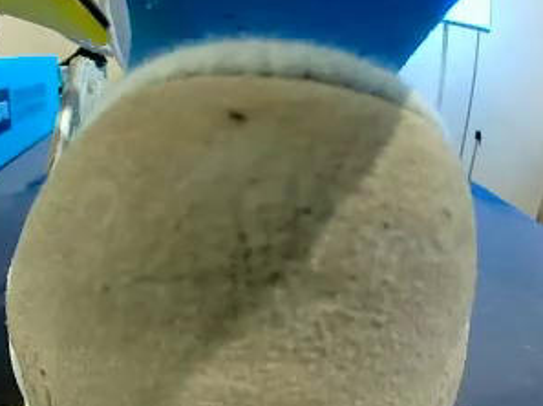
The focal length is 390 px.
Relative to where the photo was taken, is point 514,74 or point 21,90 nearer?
point 21,90

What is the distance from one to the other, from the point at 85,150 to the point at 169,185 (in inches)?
0.50

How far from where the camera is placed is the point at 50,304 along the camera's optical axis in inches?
1.71

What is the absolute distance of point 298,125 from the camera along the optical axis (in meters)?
0.046

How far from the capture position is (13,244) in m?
0.229

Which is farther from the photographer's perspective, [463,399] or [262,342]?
[463,399]

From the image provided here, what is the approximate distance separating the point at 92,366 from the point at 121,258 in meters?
0.015

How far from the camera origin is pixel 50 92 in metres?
0.577

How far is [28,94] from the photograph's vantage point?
470 mm

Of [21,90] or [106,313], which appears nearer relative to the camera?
[106,313]

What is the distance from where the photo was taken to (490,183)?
94.30 inches

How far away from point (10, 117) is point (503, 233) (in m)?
0.592

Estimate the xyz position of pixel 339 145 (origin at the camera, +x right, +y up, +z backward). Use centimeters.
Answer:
(0.8, 0.7, -4.7)

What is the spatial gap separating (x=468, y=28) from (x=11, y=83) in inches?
66.15

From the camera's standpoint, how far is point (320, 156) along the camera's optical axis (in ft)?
0.151

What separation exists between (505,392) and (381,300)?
162 millimetres

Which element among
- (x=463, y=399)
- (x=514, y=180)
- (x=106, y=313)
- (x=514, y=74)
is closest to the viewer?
(x=106, y=313)

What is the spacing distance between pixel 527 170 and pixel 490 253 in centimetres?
268.7

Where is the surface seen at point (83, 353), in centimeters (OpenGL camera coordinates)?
(-2.4, -1.9, -4.2)

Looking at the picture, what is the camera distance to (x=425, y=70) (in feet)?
6.934

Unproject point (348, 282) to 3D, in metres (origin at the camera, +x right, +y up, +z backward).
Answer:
(0.009, -0.009, -0.045)

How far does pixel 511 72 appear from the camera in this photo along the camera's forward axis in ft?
7.032

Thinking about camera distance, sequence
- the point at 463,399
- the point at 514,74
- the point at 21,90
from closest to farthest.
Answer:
1. the point at 463,399
2. the point at 21,90
3. the point at 514,74
